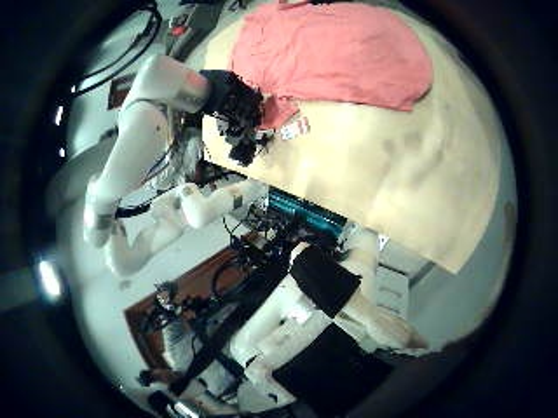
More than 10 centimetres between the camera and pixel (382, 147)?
Yes

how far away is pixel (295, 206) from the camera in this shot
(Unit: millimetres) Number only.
493

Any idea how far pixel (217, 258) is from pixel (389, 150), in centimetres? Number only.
176.9

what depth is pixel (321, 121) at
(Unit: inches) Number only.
10.8

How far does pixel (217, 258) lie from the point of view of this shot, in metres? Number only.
1.480

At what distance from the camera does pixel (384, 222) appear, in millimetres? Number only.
263

